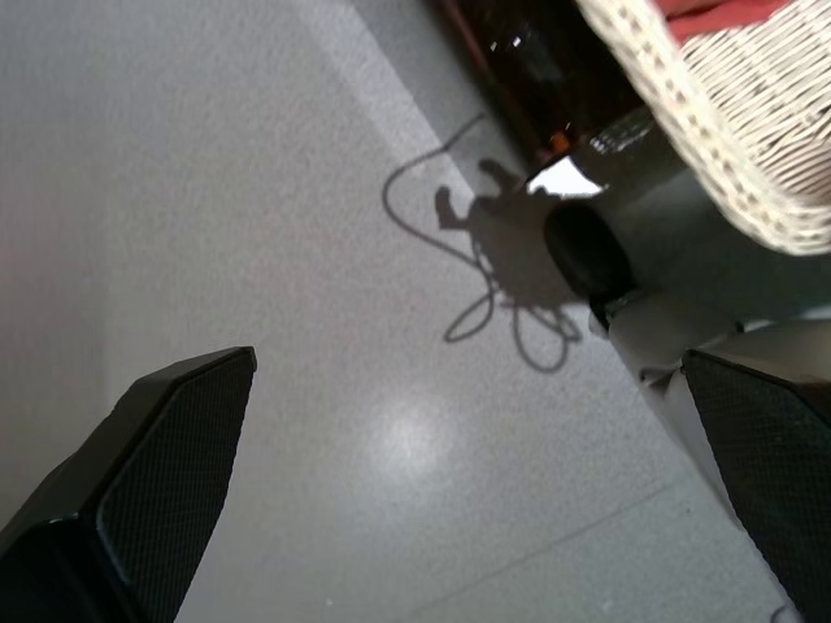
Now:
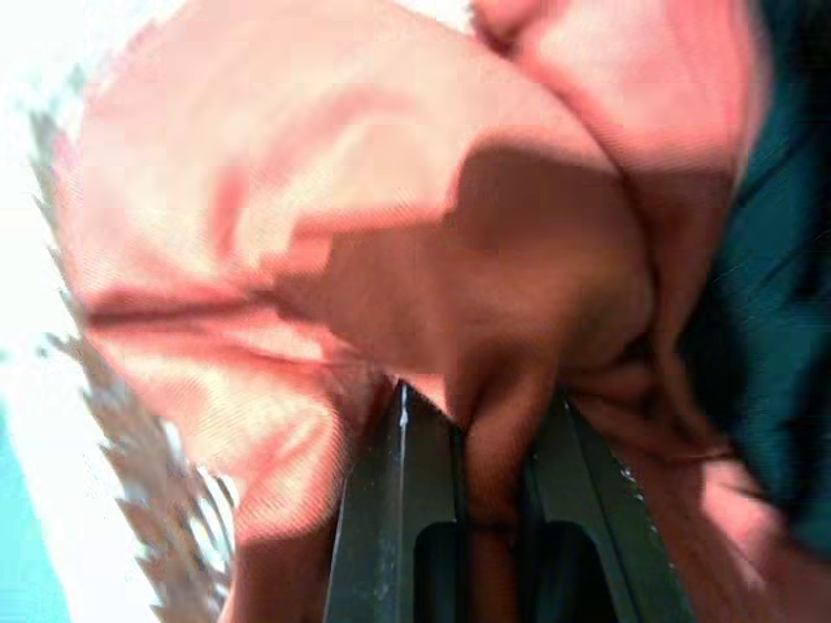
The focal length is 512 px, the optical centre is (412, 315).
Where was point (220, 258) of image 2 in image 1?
out of view
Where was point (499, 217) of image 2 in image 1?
out of view
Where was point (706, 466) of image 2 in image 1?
out of view
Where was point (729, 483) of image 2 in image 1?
out of view
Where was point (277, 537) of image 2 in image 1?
out of view
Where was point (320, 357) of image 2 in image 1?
out of view
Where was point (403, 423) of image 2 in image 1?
out of view
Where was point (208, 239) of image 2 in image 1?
out of view
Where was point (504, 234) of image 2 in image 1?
out of view
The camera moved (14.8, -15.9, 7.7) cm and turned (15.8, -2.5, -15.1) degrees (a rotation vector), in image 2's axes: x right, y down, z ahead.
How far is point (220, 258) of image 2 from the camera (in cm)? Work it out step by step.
Match in image 1: out of view, so can't triangulate
Depth ≈ 10.3 cm
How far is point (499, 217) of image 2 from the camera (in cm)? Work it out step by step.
Match in image 1: out of view, so can't triangulate
Depth ≈ 9.6 cm
